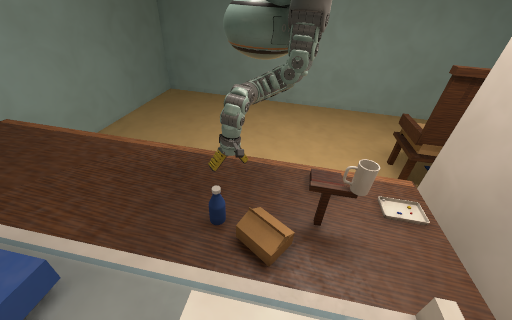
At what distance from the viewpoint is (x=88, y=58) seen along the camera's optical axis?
9.010 ft

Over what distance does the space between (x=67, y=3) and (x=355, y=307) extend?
11.720 feet

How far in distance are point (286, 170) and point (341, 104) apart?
3.42 metres

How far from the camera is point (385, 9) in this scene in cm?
332.7

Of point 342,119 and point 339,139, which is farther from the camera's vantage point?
point 342,119

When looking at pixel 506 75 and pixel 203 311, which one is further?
pixel 506 75

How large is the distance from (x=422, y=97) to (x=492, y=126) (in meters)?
3.46

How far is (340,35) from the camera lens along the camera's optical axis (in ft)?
11.84

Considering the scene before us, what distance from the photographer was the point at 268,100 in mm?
4416

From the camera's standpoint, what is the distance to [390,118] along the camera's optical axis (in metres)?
4.03

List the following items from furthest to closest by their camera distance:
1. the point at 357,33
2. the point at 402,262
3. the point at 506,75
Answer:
the point at 357,33, the point at 506,75, the point at 402,262

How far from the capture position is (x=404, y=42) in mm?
3505

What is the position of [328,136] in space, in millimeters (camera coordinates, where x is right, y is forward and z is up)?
(1069, 3328, 346)

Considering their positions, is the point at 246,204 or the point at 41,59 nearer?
the point at 246,204

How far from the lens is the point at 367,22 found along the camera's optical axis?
3.45 meters

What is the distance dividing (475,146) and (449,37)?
3.36 metres

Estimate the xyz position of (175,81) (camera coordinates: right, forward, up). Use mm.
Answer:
(-1626, 4559, 1585)

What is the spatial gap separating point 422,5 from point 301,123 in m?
2.35

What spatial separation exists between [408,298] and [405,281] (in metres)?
0.06

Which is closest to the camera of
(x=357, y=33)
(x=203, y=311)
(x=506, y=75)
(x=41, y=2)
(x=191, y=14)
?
(x=203, y=311)

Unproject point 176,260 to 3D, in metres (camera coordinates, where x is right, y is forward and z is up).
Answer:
(-0.286, 0.811, -0.361)

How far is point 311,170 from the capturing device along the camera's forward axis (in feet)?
4.00

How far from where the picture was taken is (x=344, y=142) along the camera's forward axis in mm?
3207
